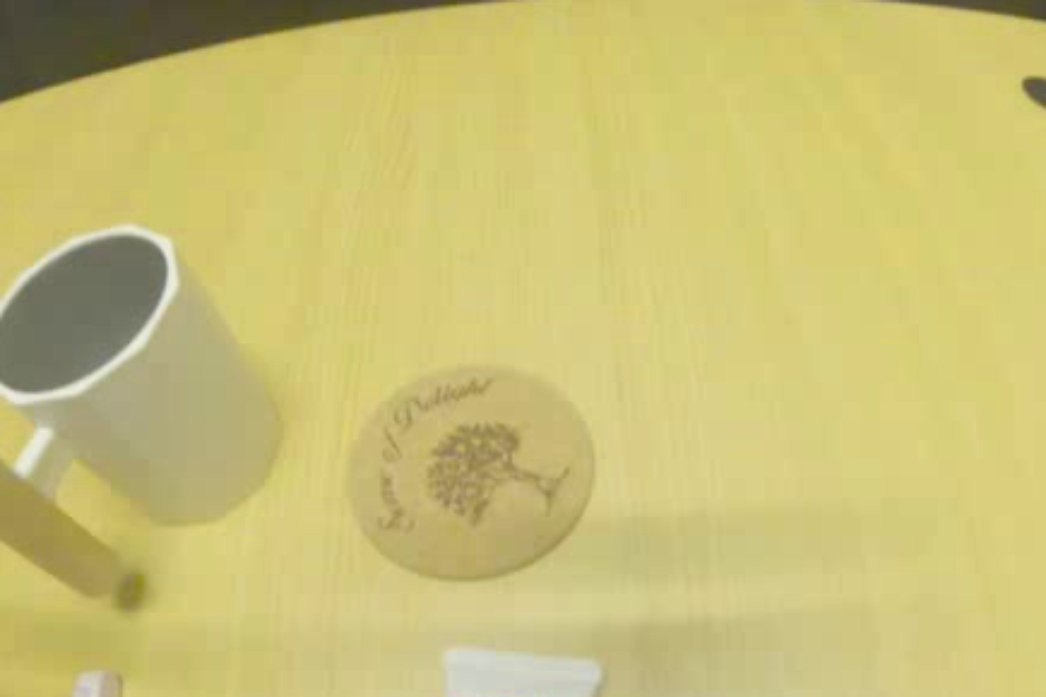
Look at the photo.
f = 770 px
Determine the physical width of the round wooden coaster located at (467, 469). (in cm) Format: JSON
Answer: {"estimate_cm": 9.8}
Tell me which of the white toothpaste tube located at (510, 693) and the round wooden coaster located at (467, 469) sits nearer to the lens. Format: JSON
Answer: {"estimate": "white toothpaste tube"}
